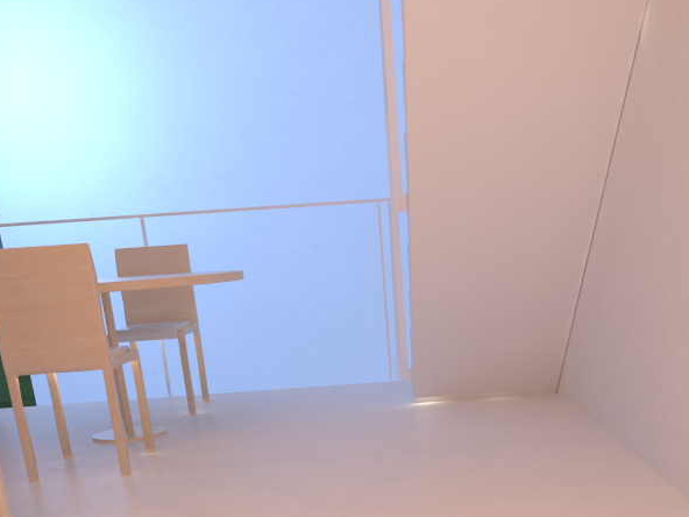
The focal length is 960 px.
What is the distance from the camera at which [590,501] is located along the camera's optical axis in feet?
4.57

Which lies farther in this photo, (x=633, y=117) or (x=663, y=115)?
(x=633, y=117)

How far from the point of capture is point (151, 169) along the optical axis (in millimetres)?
9065

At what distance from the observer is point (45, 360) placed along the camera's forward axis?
6.06 feet

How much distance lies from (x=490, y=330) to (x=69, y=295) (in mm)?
921

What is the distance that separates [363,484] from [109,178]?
25.5 feet

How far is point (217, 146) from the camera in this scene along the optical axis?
29.7 ft

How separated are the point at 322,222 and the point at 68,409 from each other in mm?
6251

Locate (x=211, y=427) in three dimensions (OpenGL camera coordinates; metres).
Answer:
(-0.32, -0.38, -2.33)

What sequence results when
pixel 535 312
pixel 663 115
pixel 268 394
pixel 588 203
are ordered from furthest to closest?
pixel 268 394 → pixel 535 312 → pixel 588 203 → pixel 663 115

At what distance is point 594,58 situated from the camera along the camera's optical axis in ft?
5.69

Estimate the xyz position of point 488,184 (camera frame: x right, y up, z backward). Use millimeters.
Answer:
(265, 126, -1931)

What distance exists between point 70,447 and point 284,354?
6.98 meters

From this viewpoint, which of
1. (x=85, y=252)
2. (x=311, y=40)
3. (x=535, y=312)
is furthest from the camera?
(x=311, y=40)

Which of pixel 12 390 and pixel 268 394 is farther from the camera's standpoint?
pixel 268 394

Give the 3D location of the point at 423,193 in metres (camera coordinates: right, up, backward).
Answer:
(0.15, 0.11, -1.94)

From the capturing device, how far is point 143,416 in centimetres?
206

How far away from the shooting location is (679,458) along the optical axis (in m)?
1.42

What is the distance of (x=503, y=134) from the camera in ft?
6.05

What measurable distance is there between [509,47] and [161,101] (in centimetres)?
758

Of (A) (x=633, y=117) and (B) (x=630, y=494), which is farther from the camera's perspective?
(A) (x=633, y=117)

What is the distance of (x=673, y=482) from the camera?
4.73 ft

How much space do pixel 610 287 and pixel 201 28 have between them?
7.52m
